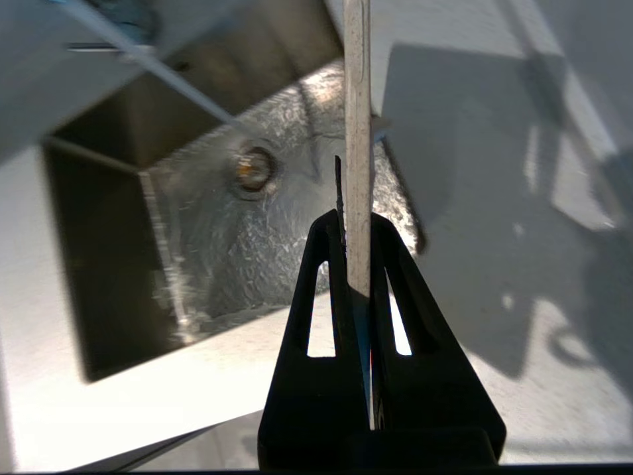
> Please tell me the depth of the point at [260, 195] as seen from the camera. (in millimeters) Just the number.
774
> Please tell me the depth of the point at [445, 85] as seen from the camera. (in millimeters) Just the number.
482
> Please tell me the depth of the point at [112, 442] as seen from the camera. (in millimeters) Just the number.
527
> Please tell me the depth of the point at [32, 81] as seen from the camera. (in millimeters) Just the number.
676
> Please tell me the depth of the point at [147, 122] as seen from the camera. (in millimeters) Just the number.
718
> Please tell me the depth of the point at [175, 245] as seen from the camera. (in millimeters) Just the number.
829
